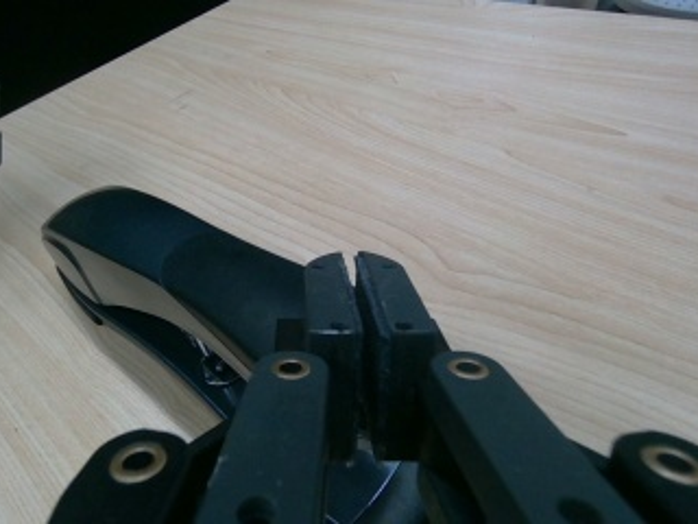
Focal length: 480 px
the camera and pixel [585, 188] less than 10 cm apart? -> no
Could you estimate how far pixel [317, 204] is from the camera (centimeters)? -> 29.8 cm
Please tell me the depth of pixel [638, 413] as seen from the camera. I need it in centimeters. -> 19.3 cm
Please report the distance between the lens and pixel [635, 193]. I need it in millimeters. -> 279 mm
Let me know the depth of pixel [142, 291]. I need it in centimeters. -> 18.3 cm
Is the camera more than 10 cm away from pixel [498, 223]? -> yes
